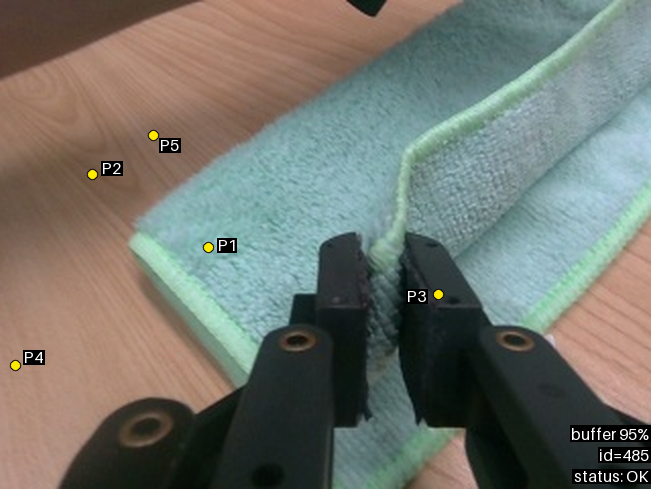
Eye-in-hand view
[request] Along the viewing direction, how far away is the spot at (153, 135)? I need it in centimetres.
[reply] Approx. 20.8 cm.
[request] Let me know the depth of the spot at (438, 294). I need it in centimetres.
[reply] Approx. 7.4 cm.
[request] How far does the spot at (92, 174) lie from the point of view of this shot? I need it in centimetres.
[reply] Approx. 19.8 cm.
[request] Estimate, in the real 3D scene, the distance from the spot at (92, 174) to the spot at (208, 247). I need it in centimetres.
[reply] Approx. 9.2 cm.
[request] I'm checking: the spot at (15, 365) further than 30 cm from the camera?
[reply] No.
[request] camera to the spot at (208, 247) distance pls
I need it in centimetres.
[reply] Approx. 14.2 cm.
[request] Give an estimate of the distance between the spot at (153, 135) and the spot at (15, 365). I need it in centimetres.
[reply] Approx. 11.2 cm.
